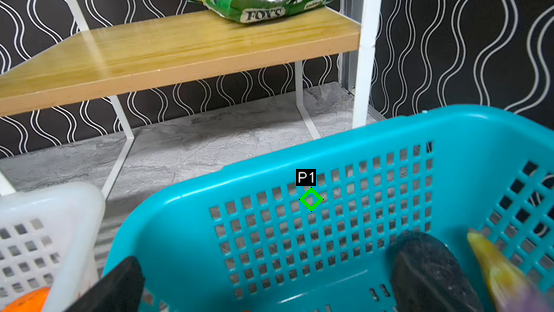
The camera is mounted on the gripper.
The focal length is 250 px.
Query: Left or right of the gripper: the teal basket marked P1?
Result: Relative to the gripper, the teal basket marked P1 is on the right.
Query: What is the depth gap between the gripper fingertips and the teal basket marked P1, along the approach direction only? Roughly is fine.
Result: Ignoring sideways offset, the teal basket marked P1 is ahead of the fingertips along the gripper's axis by 7 cm.
